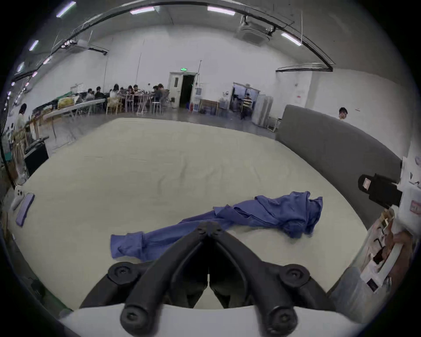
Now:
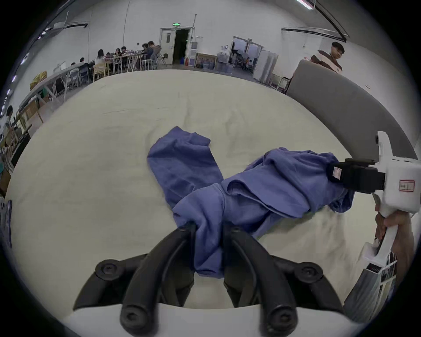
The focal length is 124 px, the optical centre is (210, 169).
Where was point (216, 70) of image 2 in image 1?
[217, 116]
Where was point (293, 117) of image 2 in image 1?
[270, 163]
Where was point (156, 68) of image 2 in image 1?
[164, 111]
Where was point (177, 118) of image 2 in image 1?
[176, 169]
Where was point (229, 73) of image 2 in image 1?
[229, 119]
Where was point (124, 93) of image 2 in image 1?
[140, 144]
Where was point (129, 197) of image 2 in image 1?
[148, 212]
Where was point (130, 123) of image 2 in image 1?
[147, 171]
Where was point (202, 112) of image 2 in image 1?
[194, 167]
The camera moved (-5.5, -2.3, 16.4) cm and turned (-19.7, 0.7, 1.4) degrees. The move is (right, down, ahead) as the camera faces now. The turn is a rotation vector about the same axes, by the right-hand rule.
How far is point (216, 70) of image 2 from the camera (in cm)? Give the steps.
Same point in image 1: (217, 116)
Lens distortion: too large to triangulate
Estimated depth ≈ 473.7 cm
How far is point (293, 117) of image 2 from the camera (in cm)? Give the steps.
Same point in image 1: (270, 163)
Lens distortion: too large to triangulate
Estimated depth ≈ 51.1 cm
